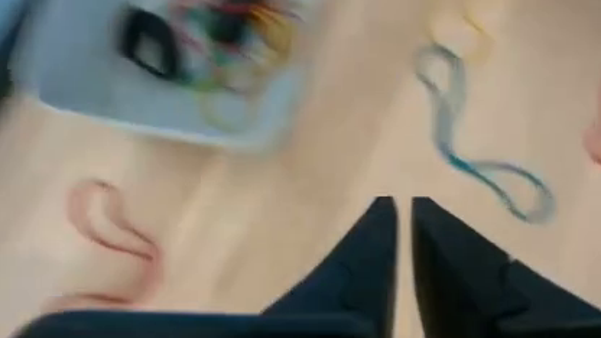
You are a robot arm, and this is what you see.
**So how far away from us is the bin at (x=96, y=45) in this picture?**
12.0 inches

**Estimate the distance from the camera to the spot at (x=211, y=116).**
12.7 inches

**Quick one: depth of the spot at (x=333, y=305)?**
2.4 inches

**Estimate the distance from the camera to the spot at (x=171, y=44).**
12.7 inches

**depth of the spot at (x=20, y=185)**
12.8 inches

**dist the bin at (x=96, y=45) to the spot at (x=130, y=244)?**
5.1 inches

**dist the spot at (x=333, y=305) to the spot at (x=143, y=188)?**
11.0 inches

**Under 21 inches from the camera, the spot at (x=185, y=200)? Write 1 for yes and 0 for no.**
1

